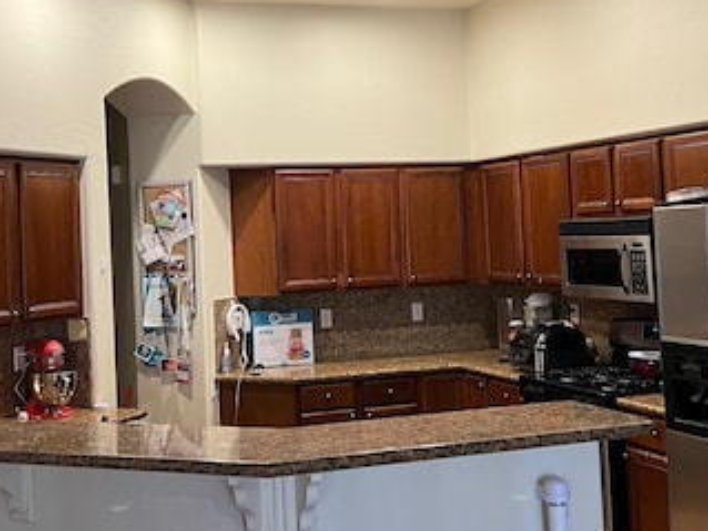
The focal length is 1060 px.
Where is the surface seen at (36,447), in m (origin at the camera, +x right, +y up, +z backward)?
(-0.85, -0.49, -2.84)

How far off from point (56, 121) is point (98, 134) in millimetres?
316

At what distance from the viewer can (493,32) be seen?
6000mm

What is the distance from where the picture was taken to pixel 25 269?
452cm

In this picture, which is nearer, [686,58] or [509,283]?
[686,58]

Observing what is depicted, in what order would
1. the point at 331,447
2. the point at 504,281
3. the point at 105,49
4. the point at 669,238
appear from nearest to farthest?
the point at 331,447
the point at 669,238
the point at 105,49
the point at 504,281

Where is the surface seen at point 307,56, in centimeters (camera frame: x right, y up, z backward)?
(-27, 119, -594)

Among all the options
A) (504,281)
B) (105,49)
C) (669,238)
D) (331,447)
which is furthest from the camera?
(504,281)

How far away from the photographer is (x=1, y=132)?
4.29 m

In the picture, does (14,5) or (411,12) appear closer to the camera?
(14,5)

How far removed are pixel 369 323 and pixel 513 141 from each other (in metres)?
1.44

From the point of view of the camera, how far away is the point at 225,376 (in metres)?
5.87

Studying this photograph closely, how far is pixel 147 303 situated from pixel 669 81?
119 inches

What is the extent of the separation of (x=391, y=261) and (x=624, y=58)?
74.4 inches

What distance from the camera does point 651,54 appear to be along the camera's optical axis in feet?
15.4

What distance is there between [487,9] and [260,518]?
4.07 m

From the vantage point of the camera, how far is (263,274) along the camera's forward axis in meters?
5.97

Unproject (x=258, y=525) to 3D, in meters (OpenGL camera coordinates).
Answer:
(-0.25, -0.67, -2.75)

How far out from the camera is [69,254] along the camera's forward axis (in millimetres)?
4834

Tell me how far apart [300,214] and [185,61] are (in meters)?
1.07

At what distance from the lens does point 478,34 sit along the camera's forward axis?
6.18 metres

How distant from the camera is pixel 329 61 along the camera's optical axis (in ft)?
19.7

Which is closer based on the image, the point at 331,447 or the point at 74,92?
the point at 331,447
